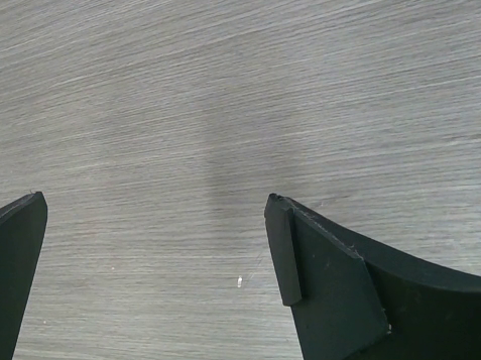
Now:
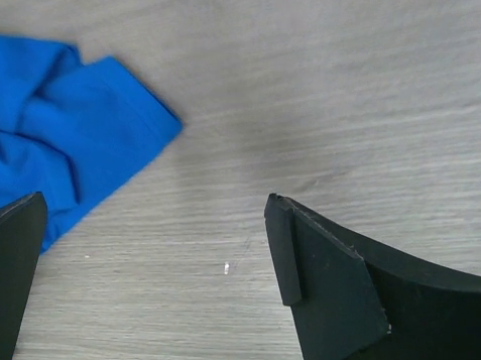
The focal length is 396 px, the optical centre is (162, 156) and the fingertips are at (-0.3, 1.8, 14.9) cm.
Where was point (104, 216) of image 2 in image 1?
[132, 230]
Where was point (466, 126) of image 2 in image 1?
[451, 157]
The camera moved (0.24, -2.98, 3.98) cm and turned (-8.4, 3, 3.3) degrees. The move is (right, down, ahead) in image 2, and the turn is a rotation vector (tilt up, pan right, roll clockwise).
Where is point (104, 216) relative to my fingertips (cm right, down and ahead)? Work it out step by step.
Match in image 1: (132, 230)
Lens distortion: small
With the camera's turn undone = (132, 230) rotated by (8.4, -3, -3.3) degrees = (114, 174)
Disparity in y = 174 - 216 = -42 px
Pixels from centre = 174 - 156 = 18 px
Depth = (focal length * move down - pixels from centre * move ahead) / disparity = (396 * (-2.98) - 18 * 3.98) / (-42) = (-1180.08 - 71.64) / (-42) = -1251.72 / (-42) = 29.8 cm
Right of the camera = (x - centre x) * depth / focal length = (104 - 162) * 29.8 / 396 = -4.4 cm
Down from the camera = (y - centre y) * depth / focal length = (216 - 156) * 29.8 / 396 = 4.5 cm
From the fingertips = (right, down, depth) - fingertips = (-4.4, 4.5, 29.8) - (-0.3, 1.8, 14.9) = (-4.1, 2.7, 14.9) cm
Would the fingertips close on that exact spot? no
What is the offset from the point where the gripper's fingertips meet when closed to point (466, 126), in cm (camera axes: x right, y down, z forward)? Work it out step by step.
Match in image 1: (451, 157)
Lens distortion: small
With the camera's turn undone = (451, 157) rotated by (8.4, -3, -3.3) degrees = (422, 84)
Disparity in x = 422 - 466 = -44 px
Pixels from centre = 422 - 162 = 260 px
Depth = (focal length * move right - pixels from centre * move ahead) / disparity = (396 * 0.24 - 260 * 3.98) / (-44) = (95.04 - 1034.8) / (-44) = -939.76 / (-44) = 21.4 cm
Right of the camera: about 16.7 cm
Down from the camera: about -1.6 cm
From the fingertips = (right, down, depth) - fingertips = (16.7, -1.6, 21.4) - (-0.3, 1.8, 14.9) = (17.0, -3.4, 6.5) cm
Would the fingertips close on that exact spot? no
